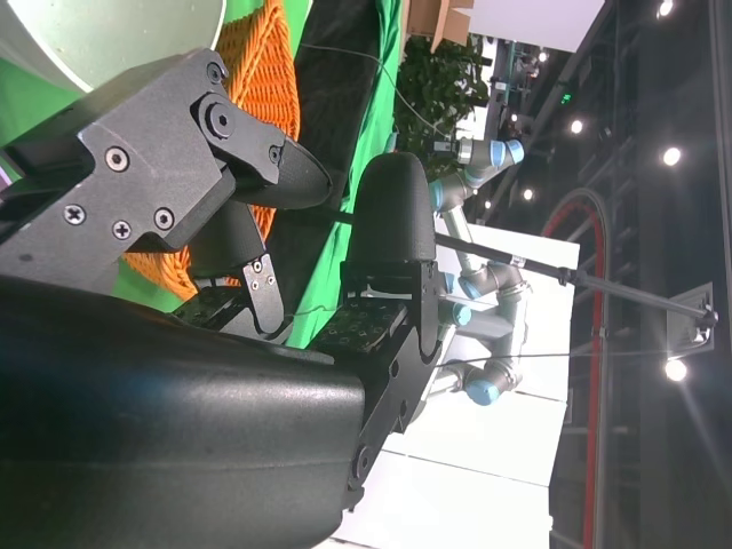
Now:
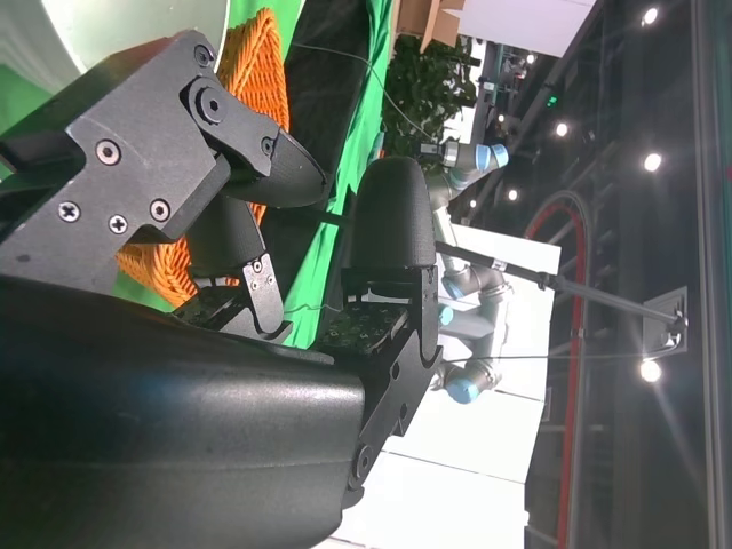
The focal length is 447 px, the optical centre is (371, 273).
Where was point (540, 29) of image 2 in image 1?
[552, 24]
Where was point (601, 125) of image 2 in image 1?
[617, 121]
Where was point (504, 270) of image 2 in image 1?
[523, 266]
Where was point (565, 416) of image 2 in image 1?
[588, 417]
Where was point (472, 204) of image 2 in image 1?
[487, 205]
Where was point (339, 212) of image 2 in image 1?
[351, 210]
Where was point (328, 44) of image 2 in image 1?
[338, 43]
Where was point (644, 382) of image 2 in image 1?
[670, 382]
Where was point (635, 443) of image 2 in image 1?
[662, 445]
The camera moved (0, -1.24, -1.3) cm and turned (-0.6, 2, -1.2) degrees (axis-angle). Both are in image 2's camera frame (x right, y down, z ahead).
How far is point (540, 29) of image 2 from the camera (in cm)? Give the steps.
In image 1: (552, 24)
Lens distortion: small
Corrected for the turn = (552, 24) rotated by (0.6, -2, 1.2) degrees = (540, 25)
Shift in y = 25 - 29 = -4 px, too small to triangulate
Depth by eye ≈ 257.0 cm
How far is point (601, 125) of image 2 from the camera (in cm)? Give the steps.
In image 1: (617, 121)
Lens distortion: small
Corrected for the turn = (617, 121) rotated by (0.6, -2, 1.2) degrees = (601, 124)
Shift in y = 124 - 125 = -1 px, too small to triangulate
Depth by eye ≈ 436.4 cm
